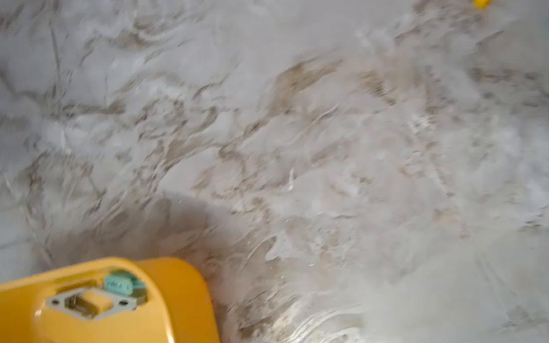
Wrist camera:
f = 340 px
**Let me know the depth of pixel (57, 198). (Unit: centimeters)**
39.4cm.

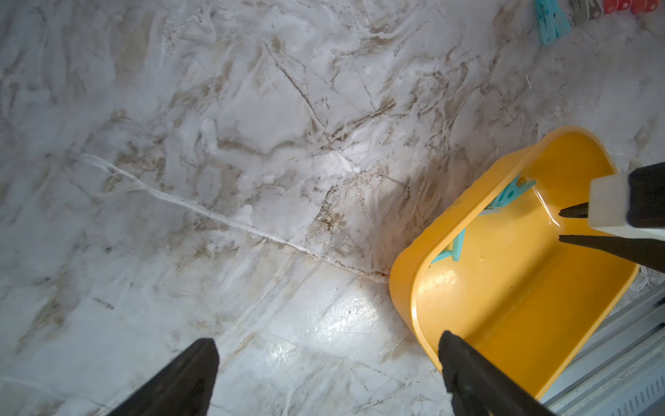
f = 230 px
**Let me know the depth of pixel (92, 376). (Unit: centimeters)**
19.2cm.

